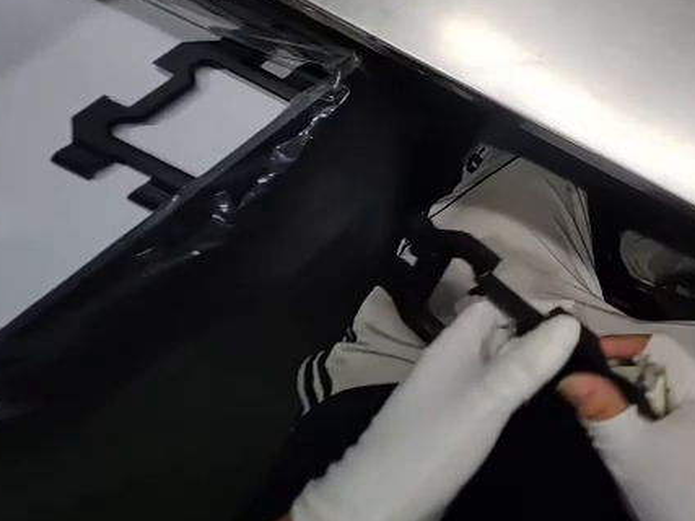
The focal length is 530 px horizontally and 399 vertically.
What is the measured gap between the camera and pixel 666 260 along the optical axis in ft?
2.324

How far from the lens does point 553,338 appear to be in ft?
0.834

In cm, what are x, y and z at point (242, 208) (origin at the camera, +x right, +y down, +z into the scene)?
(-6.9, -5.0, 45.4)

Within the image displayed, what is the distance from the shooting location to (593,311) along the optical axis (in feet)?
1.503

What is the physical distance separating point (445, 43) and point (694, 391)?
0.278 meters

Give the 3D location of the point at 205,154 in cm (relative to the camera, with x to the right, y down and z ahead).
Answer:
(-10.8, -11.3, 51.6)

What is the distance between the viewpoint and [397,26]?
29.8 centimetres

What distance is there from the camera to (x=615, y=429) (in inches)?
10.66

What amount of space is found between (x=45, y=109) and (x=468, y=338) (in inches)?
17.61

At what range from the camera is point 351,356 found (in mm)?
498

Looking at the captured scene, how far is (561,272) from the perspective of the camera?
1.554 ft

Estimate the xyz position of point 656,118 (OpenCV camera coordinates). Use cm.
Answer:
(15.6, -9.5, 26.0)

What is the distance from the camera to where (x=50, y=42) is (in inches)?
22.16

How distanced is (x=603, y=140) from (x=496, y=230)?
232mm

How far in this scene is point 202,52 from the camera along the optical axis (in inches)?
20.44
